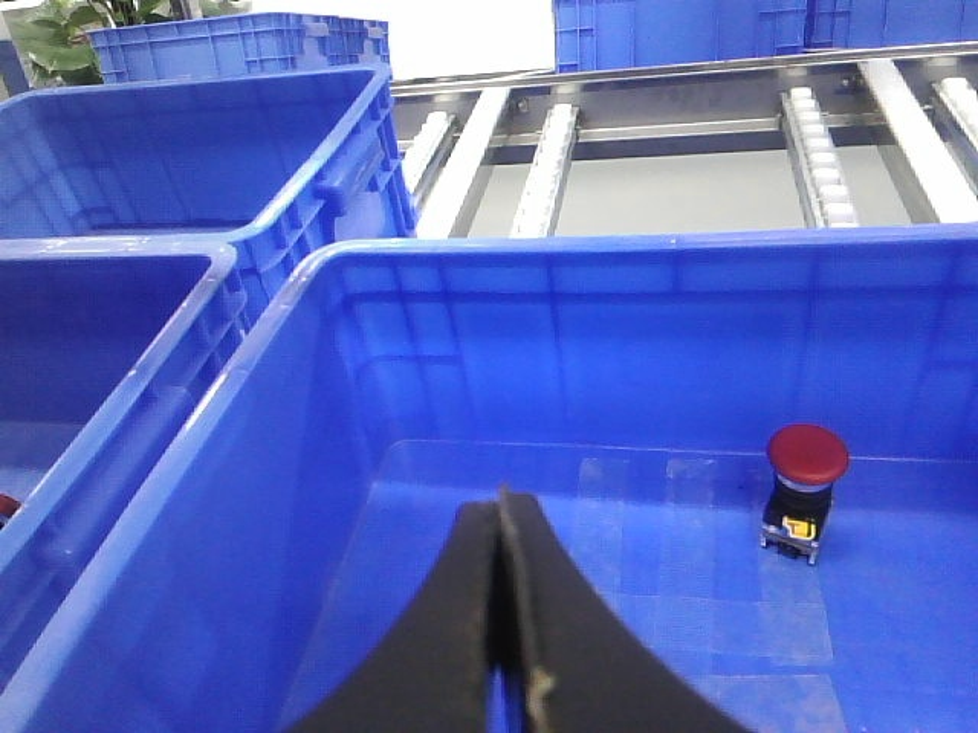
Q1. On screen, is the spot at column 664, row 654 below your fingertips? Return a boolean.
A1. true

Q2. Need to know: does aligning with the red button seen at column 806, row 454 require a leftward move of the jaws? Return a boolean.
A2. false

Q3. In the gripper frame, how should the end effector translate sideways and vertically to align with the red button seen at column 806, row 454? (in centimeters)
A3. 16 right; 12 down

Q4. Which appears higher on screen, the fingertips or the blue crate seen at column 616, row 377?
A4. the blue crate seen at column 616, row 377

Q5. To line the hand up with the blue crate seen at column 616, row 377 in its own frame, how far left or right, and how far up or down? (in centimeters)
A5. 8 right; 11 down

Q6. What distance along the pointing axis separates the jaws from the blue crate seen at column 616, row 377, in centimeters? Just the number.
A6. 33

